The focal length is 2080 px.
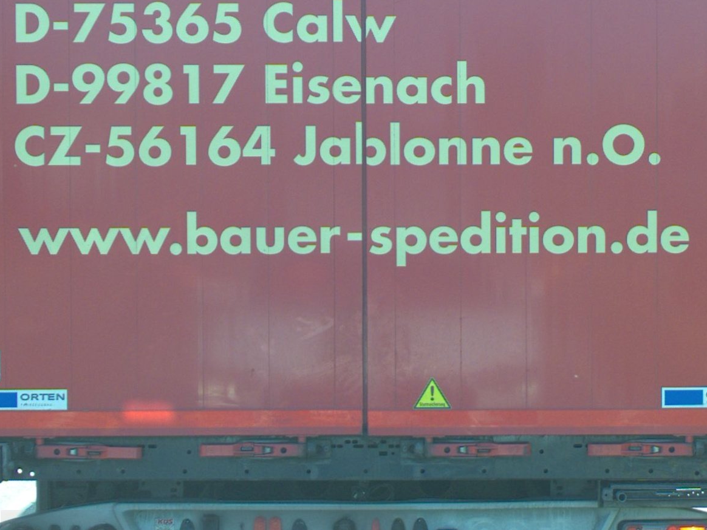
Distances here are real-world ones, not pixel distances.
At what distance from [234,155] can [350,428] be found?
918 millimetres

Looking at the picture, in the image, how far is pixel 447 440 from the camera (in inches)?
248

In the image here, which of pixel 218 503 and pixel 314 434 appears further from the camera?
pixel 218 503

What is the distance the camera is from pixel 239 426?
20.7ft

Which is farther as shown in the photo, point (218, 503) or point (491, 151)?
point (218, 503)

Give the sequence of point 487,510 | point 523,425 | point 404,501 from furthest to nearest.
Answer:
point 404,501 → point 487,510 → point 523,425

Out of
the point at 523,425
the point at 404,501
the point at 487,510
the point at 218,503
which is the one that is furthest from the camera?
the point at 404,501

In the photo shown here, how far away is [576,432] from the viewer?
20.7 ft

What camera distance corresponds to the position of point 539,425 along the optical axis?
6275mm

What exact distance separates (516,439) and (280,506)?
244 cm

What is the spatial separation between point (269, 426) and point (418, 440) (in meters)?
0.45

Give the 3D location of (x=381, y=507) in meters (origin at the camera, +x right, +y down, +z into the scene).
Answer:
(0.11, 0.99, 8.53)

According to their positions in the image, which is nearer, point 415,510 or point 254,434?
point 254,434

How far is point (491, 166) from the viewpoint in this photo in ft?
21.1

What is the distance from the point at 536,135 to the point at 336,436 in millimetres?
1105

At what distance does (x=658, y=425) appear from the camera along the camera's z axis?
627cm

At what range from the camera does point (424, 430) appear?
6.31 metres

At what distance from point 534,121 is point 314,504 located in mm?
2590

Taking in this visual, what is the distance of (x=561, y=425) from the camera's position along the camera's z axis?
6.38 metres

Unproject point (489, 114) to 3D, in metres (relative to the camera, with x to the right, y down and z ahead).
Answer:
(0.42, -0.47, 6.46)

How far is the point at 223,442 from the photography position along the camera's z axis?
20.7 feet

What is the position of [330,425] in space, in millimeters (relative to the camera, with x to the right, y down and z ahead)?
(-71, 484, 6302)

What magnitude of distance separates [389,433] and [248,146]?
0.96 m
